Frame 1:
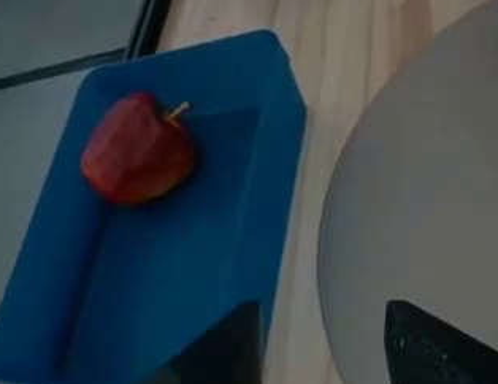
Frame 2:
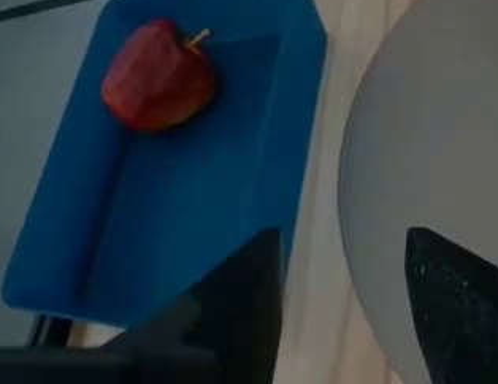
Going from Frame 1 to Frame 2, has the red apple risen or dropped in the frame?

risen

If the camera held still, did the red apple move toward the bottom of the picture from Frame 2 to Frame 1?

yes

